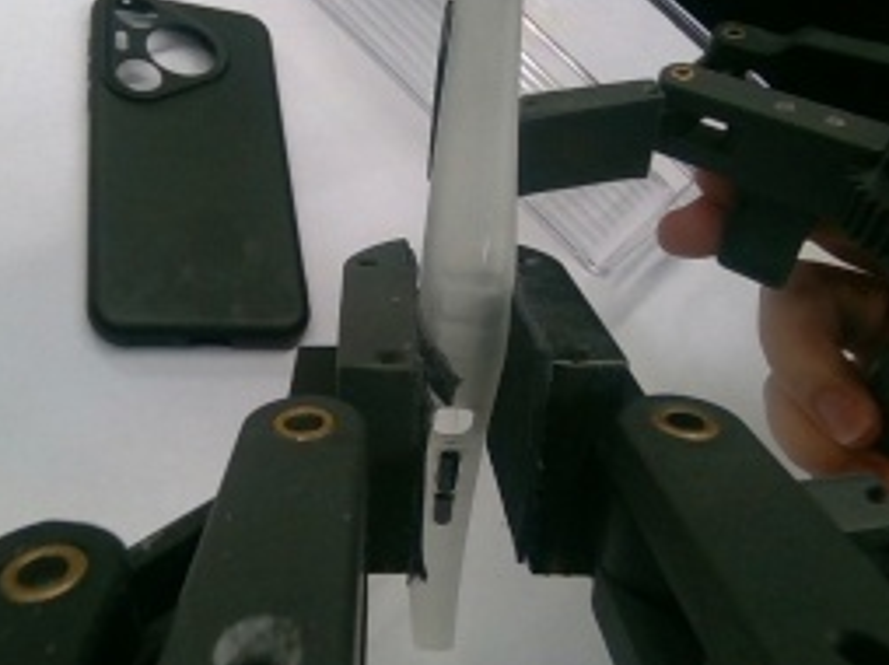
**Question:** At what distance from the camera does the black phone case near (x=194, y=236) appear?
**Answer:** Approximately 10.8 inches

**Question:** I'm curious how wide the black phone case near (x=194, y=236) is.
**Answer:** Approximately 2.9 inches

